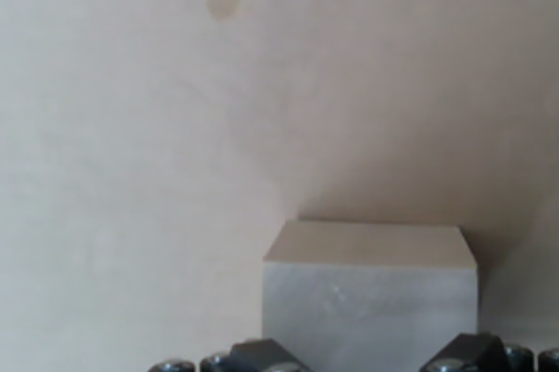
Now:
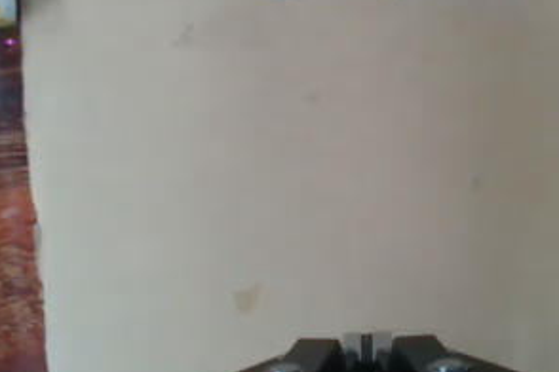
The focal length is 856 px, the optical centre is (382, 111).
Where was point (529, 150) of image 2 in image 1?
out of view
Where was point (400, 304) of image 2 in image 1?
[473, 21]
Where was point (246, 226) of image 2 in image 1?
out of view
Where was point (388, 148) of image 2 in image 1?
out of view
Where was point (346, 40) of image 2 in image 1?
out of view
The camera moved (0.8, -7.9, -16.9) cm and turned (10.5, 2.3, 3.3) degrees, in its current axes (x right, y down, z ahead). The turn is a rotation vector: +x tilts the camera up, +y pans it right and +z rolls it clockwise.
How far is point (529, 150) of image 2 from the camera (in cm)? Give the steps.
Same point in image 1: out of view, so can't triangulate
Depth ≈ 43.1 cm
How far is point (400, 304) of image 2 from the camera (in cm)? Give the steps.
Same point in image 1: (473, 21)
Lens distortion: small
Corrected for the turn = (473, 21) rotated by (-10.5, -2.3, -3.3) degrees = (437, 174)
Parallax in y = 174 - 304 = -130 px
Pixels from centre = 174 - 111 = 63 px
Depth = (focal length × move down - pixels from centre × move ahead) / parallax = (856 × (-7.9) - 63 × (-16.9)) / (-130) = (-6762.4 - (-1064.7)) / (-130) = -5697.7 / (-130) = 43.8 cm
